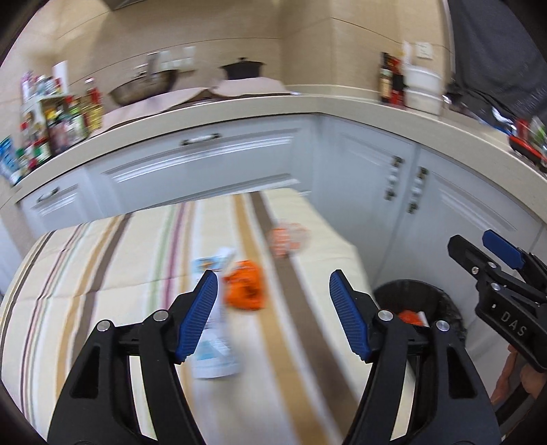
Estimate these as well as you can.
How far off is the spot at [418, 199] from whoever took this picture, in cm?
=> approximately 41.7 centimetres
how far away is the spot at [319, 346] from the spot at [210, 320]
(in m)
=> approximately 0.105 metres
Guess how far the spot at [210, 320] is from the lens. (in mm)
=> approximately 173 millimetres
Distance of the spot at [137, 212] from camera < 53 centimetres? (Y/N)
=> Y
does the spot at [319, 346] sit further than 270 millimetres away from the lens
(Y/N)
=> N
